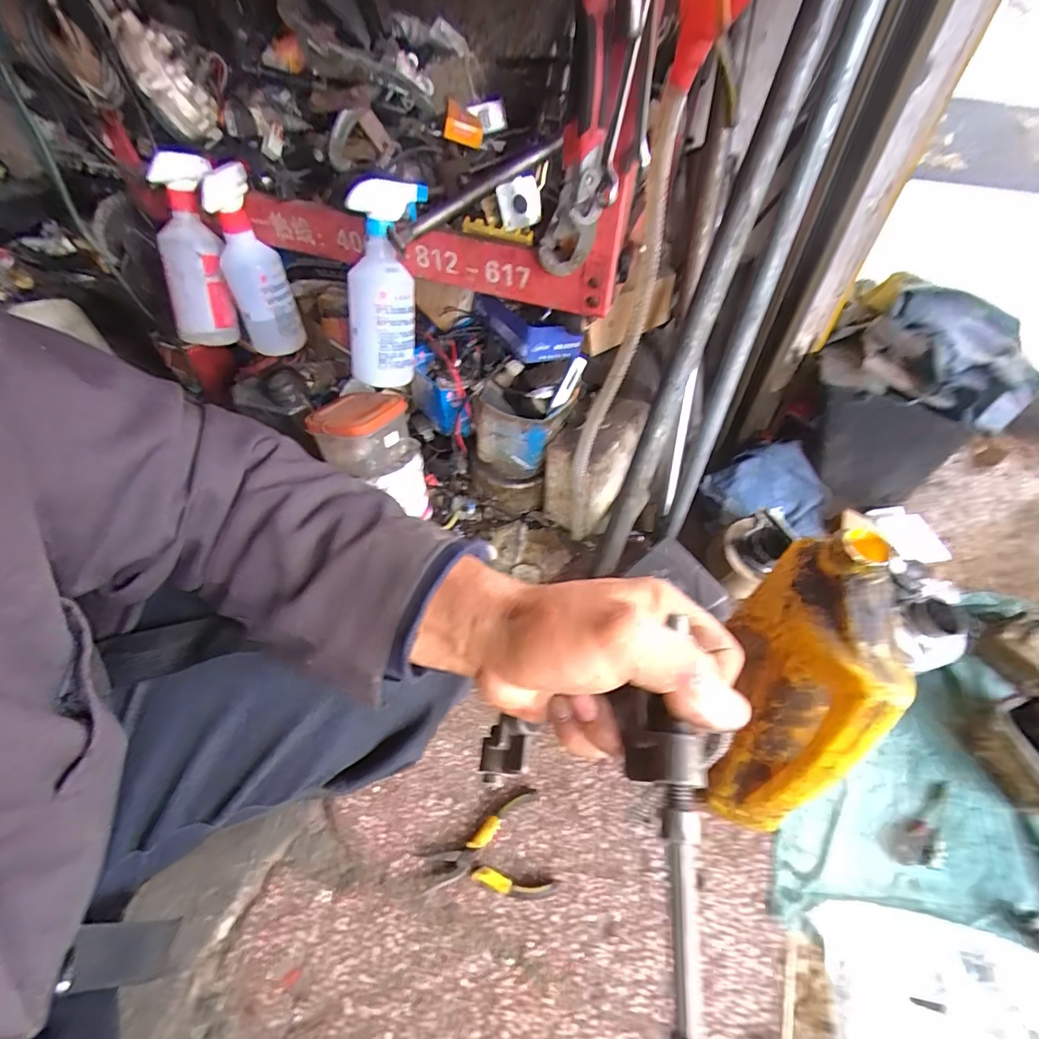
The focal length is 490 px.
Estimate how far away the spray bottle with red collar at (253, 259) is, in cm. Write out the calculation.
Edge pixels: (214, 168), (287, 355)
Physical span parallel to the image plane ≈ 26.0 cm
Apparent span = √((287 − 214)² + (355 − 168)²) = 201 px
Depth = focal length × physical span ÷ apparent span = 490 × 26.0 ÷ 201 = 63.4 cm
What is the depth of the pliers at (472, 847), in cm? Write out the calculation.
Edge pixels: (427, 886), (556, 885)
Physical span parallel to the image plane ≈ 13.9 cm
Apparent span = √((556 − 427)² + (886 − 885)²) = 129 px
Depth = focal length × physical span ÷ apparent span = 490 × 13.9 ÷ 129 = 52.8 cm
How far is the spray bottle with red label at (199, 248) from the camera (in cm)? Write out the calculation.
Edge pixels: (175, 151), (210, 347)
Physical span parallel to the image plane ≈ 25.1 cm
Apparent span = √((210 − 175)² + (347 − 151)²) = 199 px
Depth = focal length × physical span ÷ apparent span = 490 × 25.1 ÷ 199 = 61.8 cm
